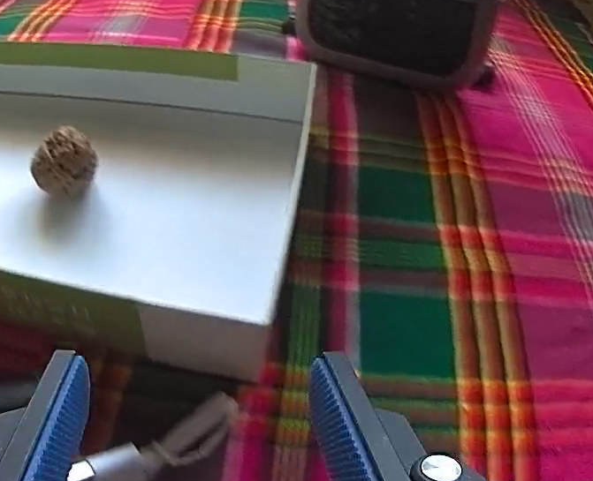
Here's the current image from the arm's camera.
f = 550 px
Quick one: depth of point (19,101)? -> 266 mm
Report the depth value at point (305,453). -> 160 mm
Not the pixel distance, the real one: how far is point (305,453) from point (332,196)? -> 118 mm
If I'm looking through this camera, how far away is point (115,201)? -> 222 mm
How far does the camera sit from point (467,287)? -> 212 mm
